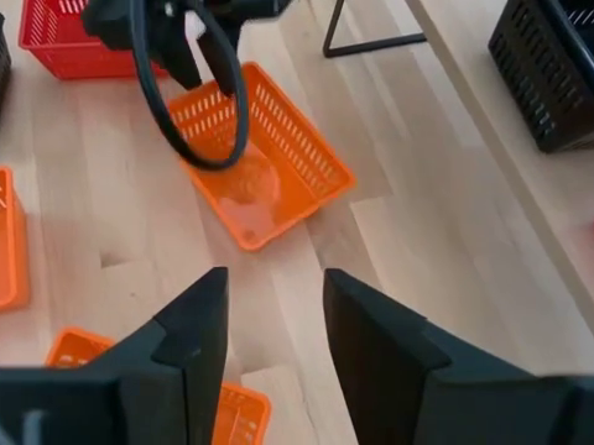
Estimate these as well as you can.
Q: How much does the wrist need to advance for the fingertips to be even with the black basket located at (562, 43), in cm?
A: Around 12.9 centimeters forward.
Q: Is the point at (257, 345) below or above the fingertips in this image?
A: In the image, the point at (257, 345) is below the fingertips.
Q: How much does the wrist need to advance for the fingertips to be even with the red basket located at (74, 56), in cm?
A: Around 33.0 centimeters forward.
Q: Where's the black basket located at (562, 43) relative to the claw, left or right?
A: Right for the black basket located at (562, 43).
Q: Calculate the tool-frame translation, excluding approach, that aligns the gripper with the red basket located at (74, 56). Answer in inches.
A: Move 6.8 inches left and 2.8 inches up.
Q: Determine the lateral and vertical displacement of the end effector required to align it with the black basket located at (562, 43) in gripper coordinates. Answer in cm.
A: Go 15.7 centimeters right and 7.1 centimeters up.
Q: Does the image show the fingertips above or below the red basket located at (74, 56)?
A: In the image, the fingertips are below the red basket located at (74, 56).
